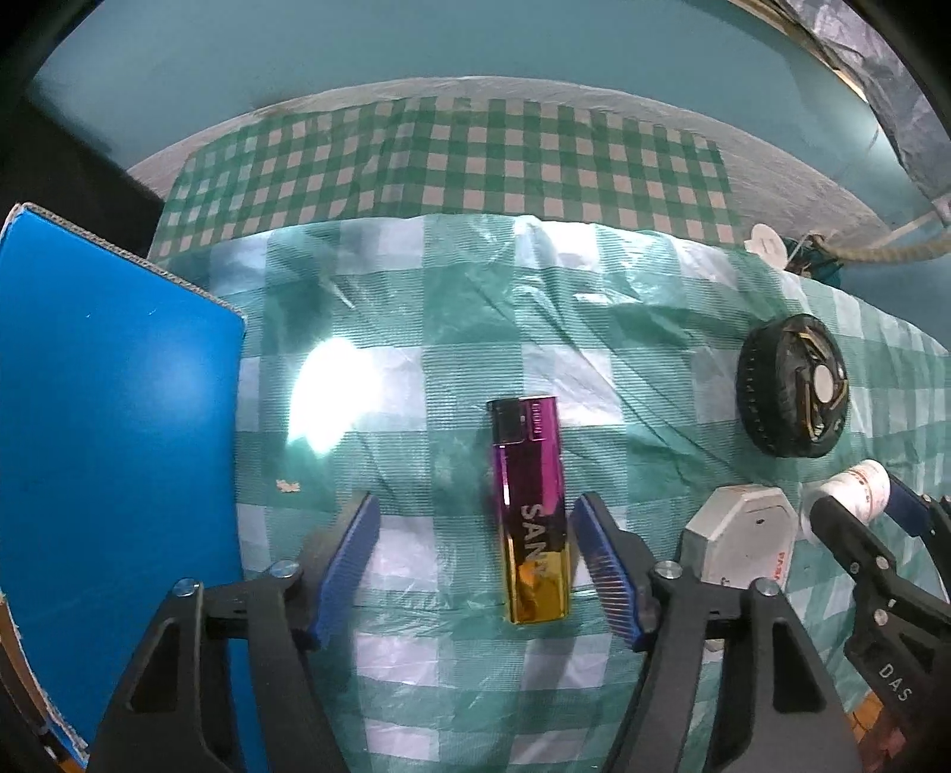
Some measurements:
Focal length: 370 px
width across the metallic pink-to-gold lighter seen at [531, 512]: 2 centimeters
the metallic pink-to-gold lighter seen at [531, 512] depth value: 11 centimeters
